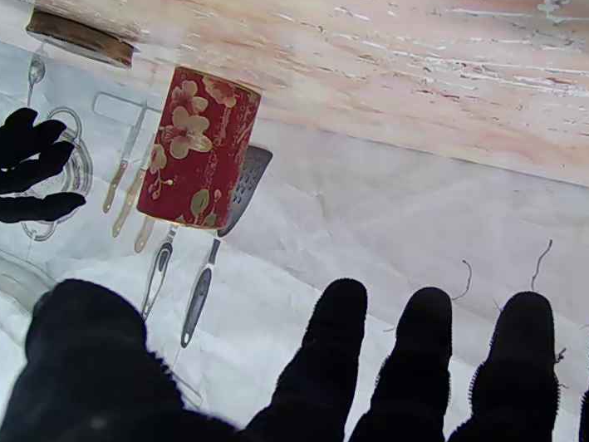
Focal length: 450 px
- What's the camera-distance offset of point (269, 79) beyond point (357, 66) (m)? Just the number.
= 0.142
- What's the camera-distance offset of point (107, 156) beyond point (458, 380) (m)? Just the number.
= 0.556
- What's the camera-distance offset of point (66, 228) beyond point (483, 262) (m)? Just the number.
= 0.574
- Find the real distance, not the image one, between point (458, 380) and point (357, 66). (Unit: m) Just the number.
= 0.427
